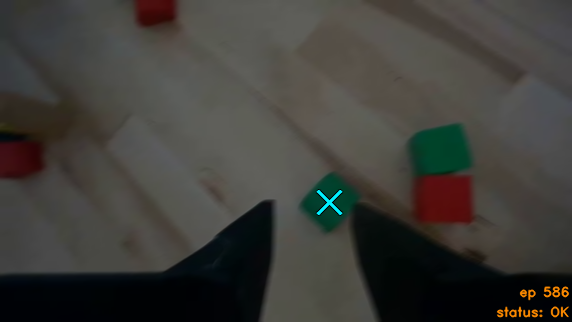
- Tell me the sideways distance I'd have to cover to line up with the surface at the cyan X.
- 20 millimeters right
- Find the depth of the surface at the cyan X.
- 213 millimeters
